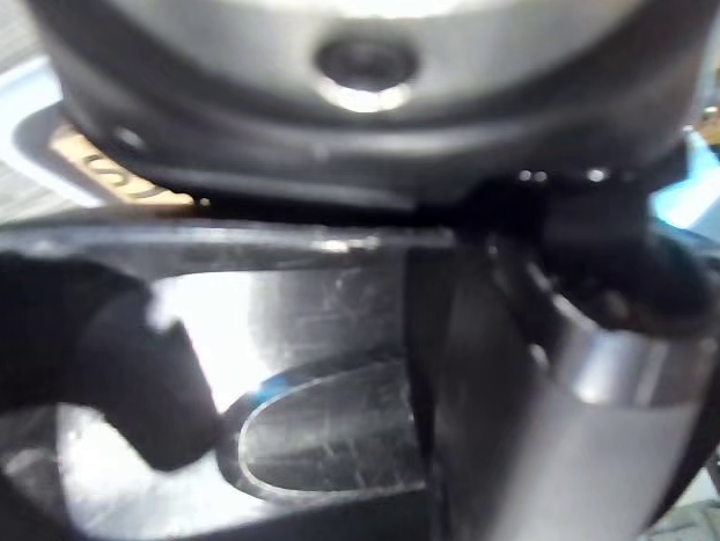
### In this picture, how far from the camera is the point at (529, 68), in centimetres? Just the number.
4.2

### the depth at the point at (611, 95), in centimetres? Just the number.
4.0

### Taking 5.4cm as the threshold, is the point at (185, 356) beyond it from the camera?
yes

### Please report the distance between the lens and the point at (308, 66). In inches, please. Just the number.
1.7

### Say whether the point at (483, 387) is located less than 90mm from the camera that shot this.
yes

